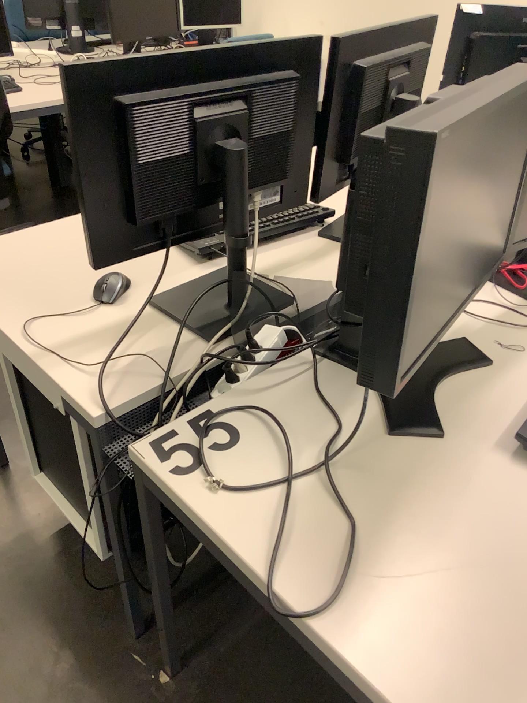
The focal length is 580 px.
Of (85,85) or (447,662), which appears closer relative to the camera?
(447,662)

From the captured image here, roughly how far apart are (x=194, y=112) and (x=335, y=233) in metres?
0.67

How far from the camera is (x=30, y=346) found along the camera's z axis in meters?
1.18

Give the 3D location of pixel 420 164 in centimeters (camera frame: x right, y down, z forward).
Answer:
(17, -20, 64)

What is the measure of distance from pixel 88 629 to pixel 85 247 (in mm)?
946

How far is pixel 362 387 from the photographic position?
3.32ft

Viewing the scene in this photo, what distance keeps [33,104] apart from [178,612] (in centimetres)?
238

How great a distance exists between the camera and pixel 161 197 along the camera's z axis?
1.10m

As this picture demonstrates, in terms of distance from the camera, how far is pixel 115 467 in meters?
1.05

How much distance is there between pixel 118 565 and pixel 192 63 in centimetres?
106

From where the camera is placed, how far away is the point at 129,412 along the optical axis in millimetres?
1062

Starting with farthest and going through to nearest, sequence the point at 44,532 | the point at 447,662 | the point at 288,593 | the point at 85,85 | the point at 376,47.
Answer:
the point at 44,532 → the point at 376,47 → the point at 85,85 → the point at 288,593 → the point at 447,662

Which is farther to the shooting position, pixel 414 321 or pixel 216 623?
pixel 216 623

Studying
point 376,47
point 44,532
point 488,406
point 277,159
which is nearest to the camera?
point 488,406

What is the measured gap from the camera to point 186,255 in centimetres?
150

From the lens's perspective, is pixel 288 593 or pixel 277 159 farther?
pixel 277 159

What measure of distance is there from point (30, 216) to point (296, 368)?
105 inches

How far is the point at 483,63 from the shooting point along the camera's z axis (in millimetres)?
1935

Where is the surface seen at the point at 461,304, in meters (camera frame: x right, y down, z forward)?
(0.45, -0.09, 1.32)

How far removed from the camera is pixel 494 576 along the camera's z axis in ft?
2.53

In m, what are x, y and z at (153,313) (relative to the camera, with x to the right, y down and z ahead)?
(-0.24, -0.07, 1.27)

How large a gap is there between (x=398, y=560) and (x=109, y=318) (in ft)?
2.54

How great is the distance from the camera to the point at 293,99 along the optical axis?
120 centimetres
